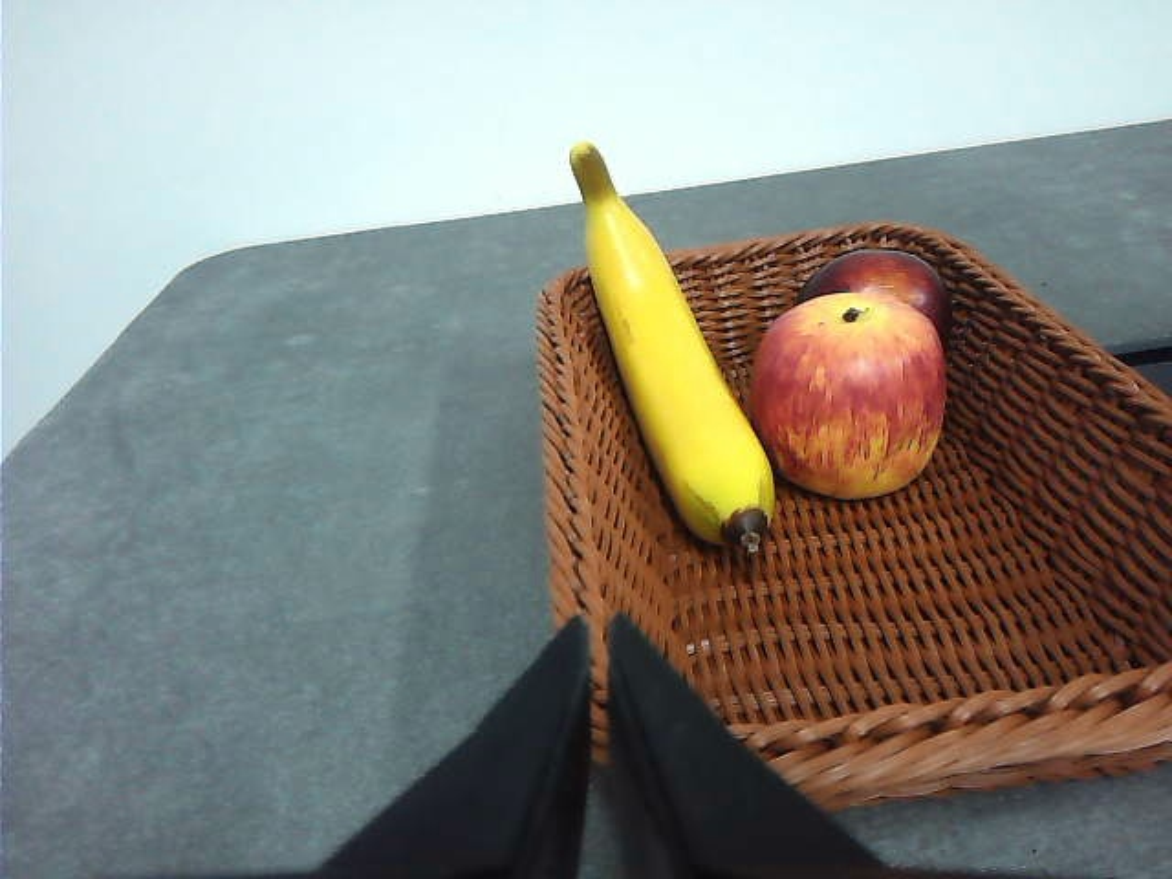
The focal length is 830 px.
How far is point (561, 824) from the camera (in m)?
0.093
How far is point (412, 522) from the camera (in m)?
0.352
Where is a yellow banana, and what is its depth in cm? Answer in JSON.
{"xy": [705, 449], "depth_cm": 28.4}
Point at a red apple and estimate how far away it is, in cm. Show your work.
Pixel: (848, 367)
Edges: (847, 293), (847, 497)
Apparent span = 497 - 293 = 204 px
True span ≈ 7.5 cm
Distance = focal length × true span / apparent span = 830 × 7.5 / 204 = 30.5 cm
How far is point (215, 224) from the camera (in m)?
0.694
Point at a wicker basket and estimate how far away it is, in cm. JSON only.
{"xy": [962, 630], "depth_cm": 25.9}
